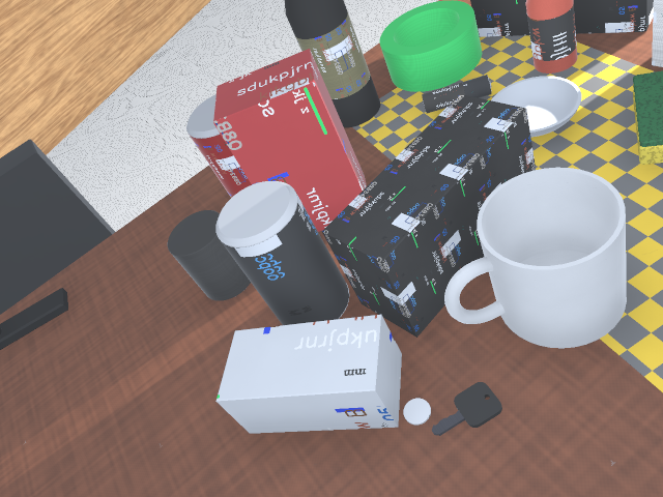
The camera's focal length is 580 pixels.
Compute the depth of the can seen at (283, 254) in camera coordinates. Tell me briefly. Roughly 16.4 inches from the viewpoint.
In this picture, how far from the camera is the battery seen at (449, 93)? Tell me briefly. Maybe 24.0 inches.
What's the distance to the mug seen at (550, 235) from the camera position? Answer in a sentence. The camera is 17.3 inches from the mug seen at (550, 235).
